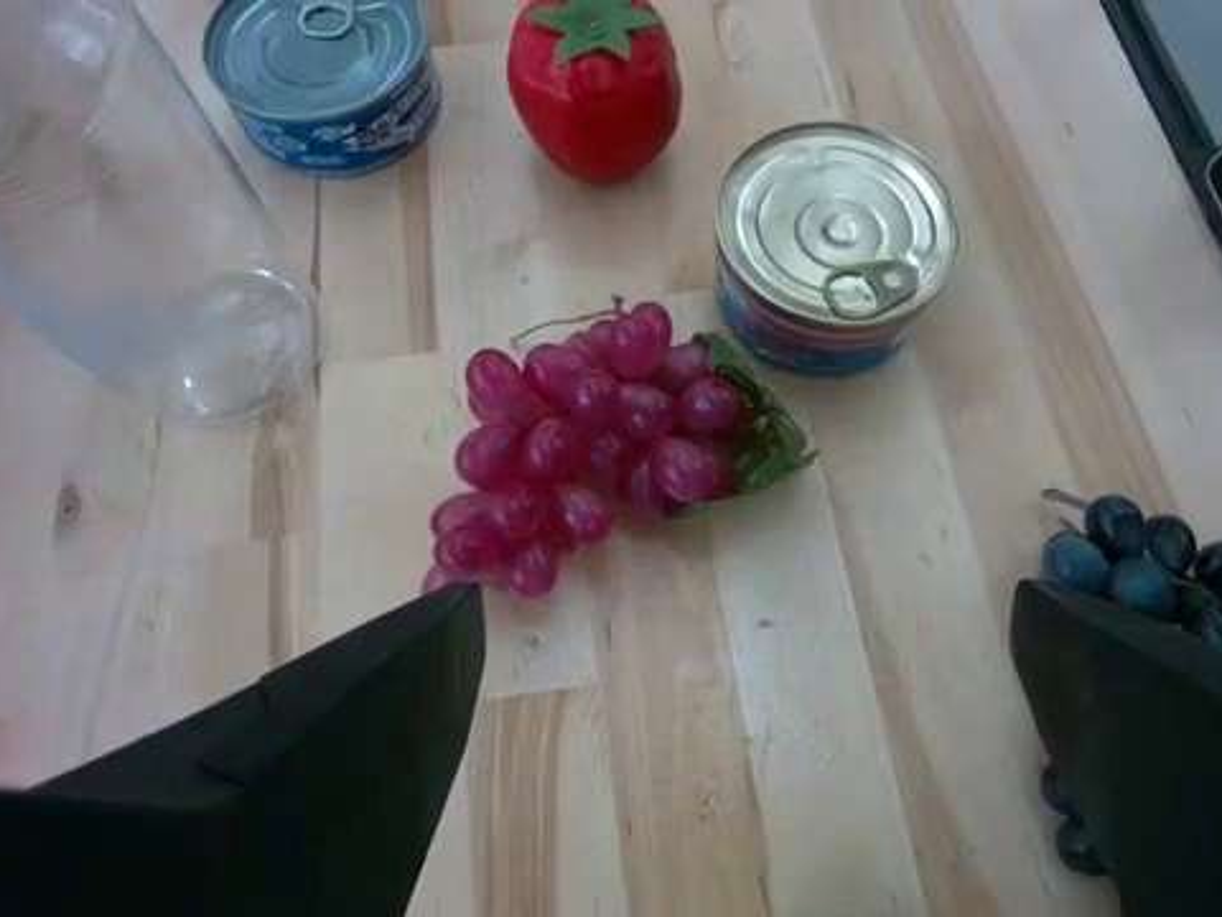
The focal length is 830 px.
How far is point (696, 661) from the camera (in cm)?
26.7
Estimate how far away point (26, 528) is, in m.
0.28
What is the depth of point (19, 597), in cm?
26.6
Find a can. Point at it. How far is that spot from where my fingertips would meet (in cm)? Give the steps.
Where the fingertips would meet: pixel (755, 610), depth ≈ 11.0 cm
Can: pixel (838, 233), depth ≈ 28.5 cm
Ahead = object depth − fingertip depth = 28.5 − 11.0 = 17.5 cm
Right of the fingertips ≈ 4.5 cm
Down from the fingertips ≈ -10.0 cm
Straight-line distance = √(ahead² + right² + down²) = √(17.5² + 4.5² + (-10.0)²) = 20.7 cm
